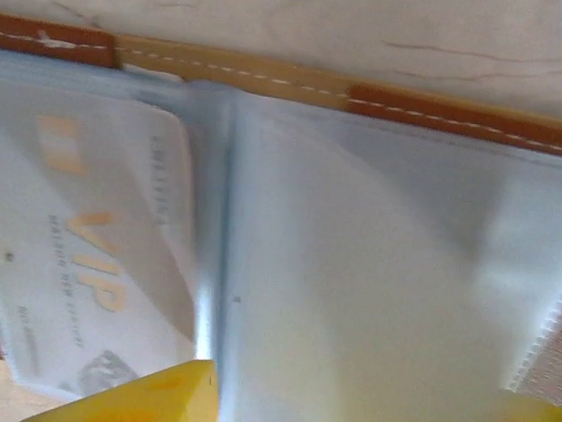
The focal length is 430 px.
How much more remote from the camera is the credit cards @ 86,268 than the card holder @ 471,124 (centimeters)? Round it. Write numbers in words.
three centimetres
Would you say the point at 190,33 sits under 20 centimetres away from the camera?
yep
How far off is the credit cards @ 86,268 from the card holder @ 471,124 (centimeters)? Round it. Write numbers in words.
nine centimetres
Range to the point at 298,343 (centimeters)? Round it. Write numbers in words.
ten centimetres
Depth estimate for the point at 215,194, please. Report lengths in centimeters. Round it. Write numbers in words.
nine centimetres
